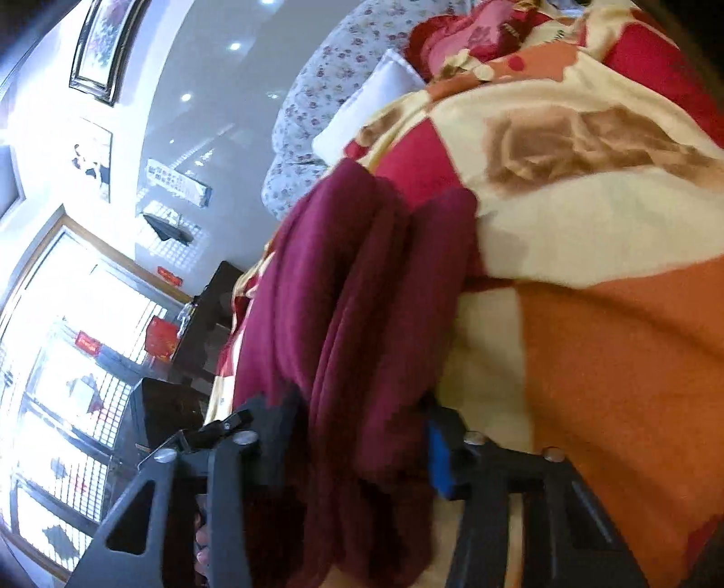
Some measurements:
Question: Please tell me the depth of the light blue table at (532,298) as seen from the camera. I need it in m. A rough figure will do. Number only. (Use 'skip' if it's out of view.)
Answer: skip

